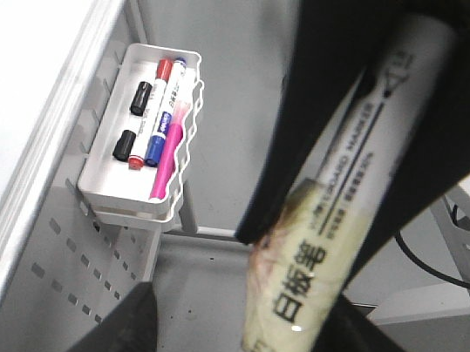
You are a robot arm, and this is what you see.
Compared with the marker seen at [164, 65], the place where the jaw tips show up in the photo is lower.
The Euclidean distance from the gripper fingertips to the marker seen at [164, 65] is 42 centimeters.
